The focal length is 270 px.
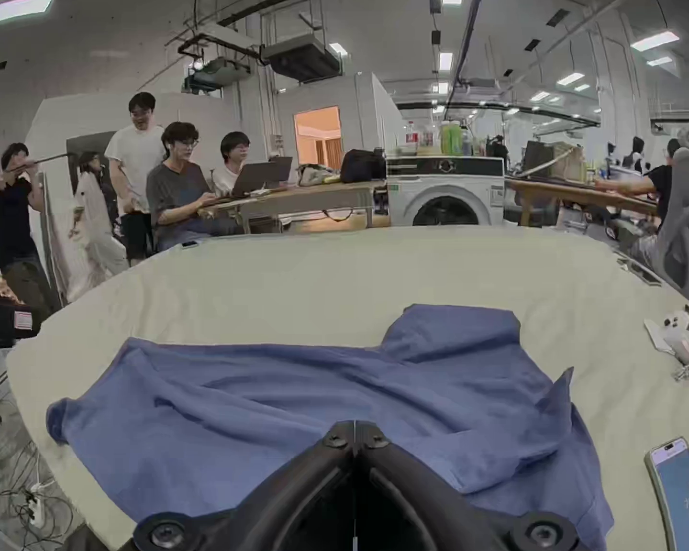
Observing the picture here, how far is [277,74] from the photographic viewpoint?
5.314m

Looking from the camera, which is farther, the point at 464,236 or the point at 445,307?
the point at 464,236

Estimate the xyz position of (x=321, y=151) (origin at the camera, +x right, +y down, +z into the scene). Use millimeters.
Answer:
(-555, -2945, 6048)

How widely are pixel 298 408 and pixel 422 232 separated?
32.15 inches

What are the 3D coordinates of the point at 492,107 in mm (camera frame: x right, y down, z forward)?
(4178, -5016, 6233)

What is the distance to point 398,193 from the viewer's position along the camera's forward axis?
1.313 metres

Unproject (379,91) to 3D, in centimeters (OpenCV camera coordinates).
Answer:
(77.7, -439.7, 554.5)

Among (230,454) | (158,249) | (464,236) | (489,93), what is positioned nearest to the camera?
(230,454)

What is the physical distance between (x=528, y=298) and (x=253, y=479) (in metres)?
0.491

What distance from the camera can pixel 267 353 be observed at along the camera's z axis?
0.344 metres

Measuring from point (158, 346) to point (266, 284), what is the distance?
27.9cm

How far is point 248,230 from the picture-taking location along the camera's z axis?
1.647 meters

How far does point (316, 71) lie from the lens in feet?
15.965

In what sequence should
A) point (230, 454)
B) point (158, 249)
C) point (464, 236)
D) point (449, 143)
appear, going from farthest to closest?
point (158, 249)
point (449, 143)
point (464, 236)
point (230, 454)

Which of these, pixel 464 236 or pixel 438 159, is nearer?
pixel 464 236

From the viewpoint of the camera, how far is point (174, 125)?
1317 millimetres

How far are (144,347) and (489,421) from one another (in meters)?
0.507

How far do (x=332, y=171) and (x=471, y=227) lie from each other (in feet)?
2.790

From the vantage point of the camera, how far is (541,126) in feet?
19.211

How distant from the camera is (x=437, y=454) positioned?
0.608 feet

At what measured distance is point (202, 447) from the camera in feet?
0.672

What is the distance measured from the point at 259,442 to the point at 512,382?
267mm

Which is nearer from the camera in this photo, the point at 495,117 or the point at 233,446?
the point at 233,446
